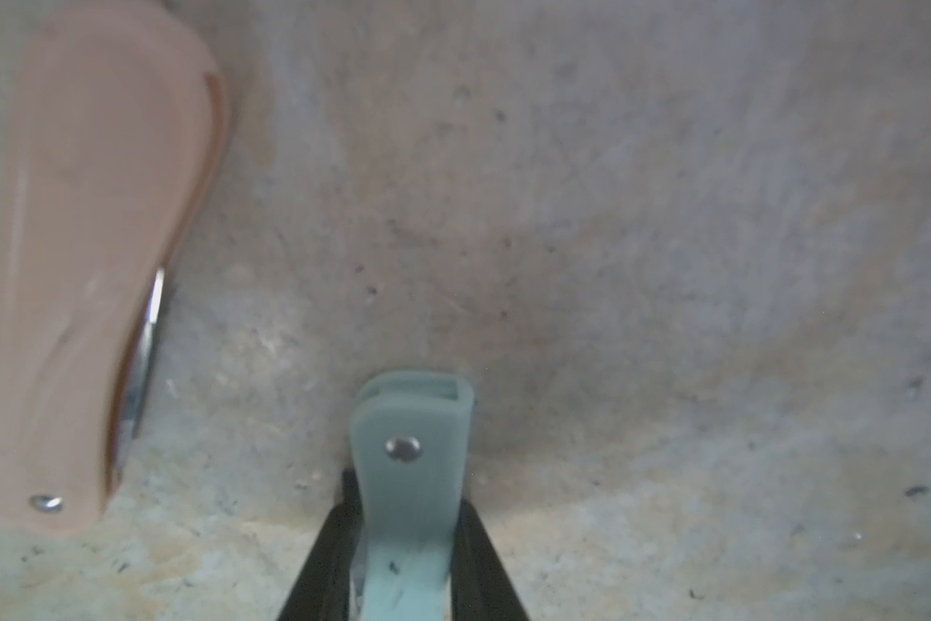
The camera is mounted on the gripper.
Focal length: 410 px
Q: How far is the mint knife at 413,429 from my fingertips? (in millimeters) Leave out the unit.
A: 31
